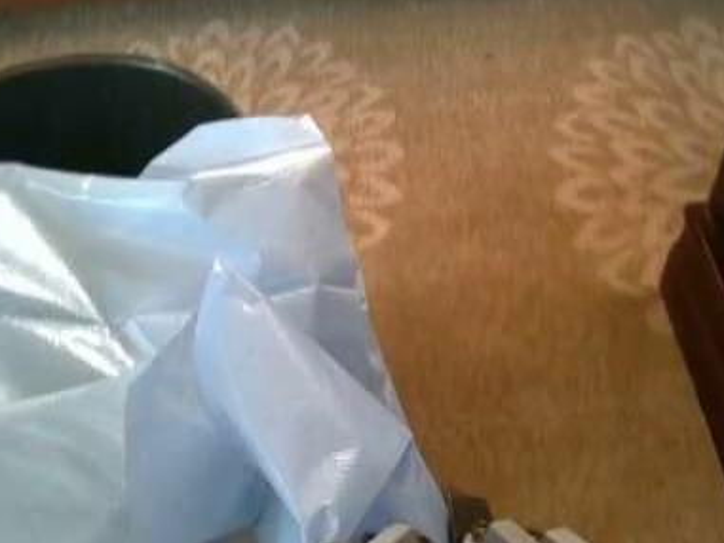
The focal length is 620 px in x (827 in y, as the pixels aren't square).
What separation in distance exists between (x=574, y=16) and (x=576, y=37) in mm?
33

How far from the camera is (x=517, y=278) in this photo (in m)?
0.54

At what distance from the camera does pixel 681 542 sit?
0.41m

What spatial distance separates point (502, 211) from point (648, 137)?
175 mm

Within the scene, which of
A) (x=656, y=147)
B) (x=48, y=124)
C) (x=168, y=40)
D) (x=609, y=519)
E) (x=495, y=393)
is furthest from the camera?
(x=168, y=40)

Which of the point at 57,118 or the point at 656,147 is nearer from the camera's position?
the point at 57,118

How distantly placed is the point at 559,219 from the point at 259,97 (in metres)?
0.35

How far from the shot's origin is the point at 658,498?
1.391 ft

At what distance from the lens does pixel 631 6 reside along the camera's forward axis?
744 millimetres

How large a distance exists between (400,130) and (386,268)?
0.490ft

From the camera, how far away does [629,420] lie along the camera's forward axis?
18.03 inches

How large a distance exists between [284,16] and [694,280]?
0.54 m

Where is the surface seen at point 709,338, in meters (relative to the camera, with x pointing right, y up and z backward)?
(0.261, -0.038, -0.445)

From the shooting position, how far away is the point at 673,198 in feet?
1.88

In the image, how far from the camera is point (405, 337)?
0.52 m

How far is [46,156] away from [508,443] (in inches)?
13.18

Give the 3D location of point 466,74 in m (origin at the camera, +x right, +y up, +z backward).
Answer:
(0.120, 0.166, -0.702)

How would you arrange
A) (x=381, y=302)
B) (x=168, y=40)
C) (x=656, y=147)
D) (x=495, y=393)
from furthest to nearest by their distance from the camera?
(x=168, y=40), (x=656, y=147), (x=381, y=302), (x=495, y=393)

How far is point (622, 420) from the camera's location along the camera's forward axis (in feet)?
1.50

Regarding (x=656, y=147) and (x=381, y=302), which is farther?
(x=656, y=147)

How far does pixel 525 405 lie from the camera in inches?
18.70

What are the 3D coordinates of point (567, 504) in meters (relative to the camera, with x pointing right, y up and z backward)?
(0.148, -0.126, -0.430)

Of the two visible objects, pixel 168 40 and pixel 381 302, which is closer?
pixel 381 302
